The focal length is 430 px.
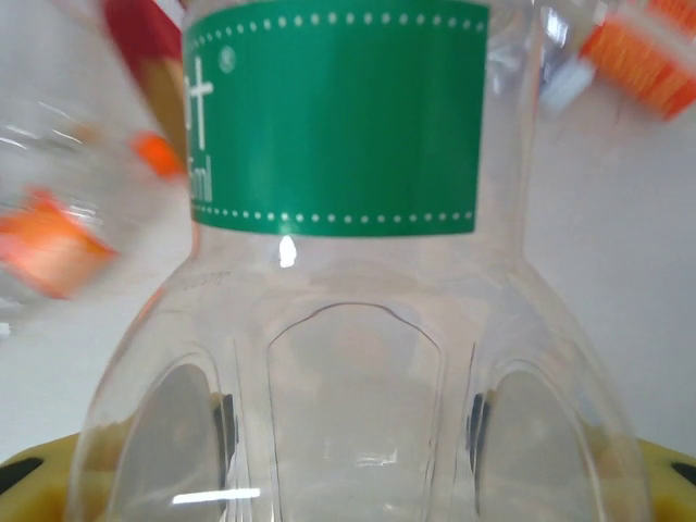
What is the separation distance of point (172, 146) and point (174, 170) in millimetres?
16

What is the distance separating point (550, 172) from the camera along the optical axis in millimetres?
303

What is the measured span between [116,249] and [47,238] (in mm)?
53

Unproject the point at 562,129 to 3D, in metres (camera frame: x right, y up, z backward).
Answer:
(0.157, 0.095, -0.306)

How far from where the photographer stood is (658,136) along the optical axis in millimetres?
307

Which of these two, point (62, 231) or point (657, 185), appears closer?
point (62, 231)

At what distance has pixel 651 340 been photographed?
291mm

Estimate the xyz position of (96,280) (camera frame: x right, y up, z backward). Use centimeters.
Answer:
(-16.9, -1.3, -28.7)

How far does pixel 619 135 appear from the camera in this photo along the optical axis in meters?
0.307

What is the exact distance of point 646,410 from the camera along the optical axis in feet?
0.937

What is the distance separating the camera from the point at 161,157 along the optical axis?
266mm

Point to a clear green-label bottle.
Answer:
[337,120]

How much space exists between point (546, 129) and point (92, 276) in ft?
1.093

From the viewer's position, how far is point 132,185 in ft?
0.969

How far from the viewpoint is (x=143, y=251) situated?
290 millimetres

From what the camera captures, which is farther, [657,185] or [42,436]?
[657,185]

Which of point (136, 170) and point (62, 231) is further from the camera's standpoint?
point (136, 170)

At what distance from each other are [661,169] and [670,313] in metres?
0.103
